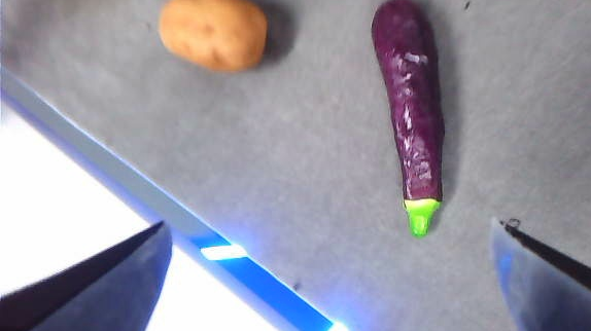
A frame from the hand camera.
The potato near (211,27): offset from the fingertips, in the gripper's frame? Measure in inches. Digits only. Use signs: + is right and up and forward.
[-3.6, 1.1, 9.1]
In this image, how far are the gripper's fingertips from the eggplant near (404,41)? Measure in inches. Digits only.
8.3
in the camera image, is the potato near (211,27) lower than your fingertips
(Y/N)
N
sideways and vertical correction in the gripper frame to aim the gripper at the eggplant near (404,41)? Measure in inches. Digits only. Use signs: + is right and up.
[1.8, 0.9]
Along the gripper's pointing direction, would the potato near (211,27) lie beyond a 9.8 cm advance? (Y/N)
Y
